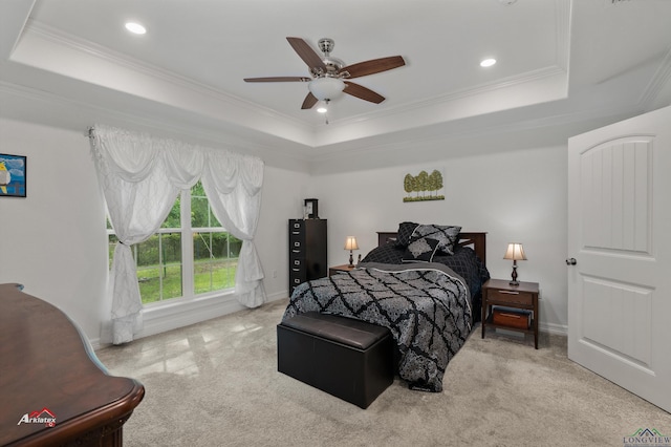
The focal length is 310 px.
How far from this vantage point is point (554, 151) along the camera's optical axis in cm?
355

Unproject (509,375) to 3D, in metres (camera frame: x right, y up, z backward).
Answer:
(1.42, -1.24, -2.57)

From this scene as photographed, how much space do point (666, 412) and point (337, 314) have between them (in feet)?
7.59

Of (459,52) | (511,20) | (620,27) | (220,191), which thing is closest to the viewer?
(620,27)

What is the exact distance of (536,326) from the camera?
3033 mm

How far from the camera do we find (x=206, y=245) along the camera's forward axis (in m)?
4.20

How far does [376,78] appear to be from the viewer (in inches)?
125

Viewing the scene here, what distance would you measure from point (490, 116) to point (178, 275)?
413 centimetres

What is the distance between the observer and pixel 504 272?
151 inches

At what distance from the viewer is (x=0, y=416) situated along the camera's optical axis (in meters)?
0.61

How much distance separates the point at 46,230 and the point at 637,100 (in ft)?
18.6

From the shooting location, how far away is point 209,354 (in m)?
3.04

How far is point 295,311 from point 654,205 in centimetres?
289

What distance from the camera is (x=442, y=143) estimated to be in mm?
4289

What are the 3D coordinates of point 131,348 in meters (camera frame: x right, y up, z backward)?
(-2.05, -1.26, -3.16)

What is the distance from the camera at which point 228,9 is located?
2152mm

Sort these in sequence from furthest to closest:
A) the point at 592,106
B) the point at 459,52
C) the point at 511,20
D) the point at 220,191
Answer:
the point at 220,191 > the point at 592,106 > the point at 459,52 > the point at 511,20

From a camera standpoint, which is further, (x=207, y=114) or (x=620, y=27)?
(x=207, y=114)

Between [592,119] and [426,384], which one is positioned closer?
[426,384]

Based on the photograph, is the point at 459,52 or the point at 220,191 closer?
the point at 459,52

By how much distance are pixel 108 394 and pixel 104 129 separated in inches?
131

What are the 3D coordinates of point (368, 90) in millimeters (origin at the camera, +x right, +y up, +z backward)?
(280, 1125, -2666)

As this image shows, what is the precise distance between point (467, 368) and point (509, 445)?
35.8 inches
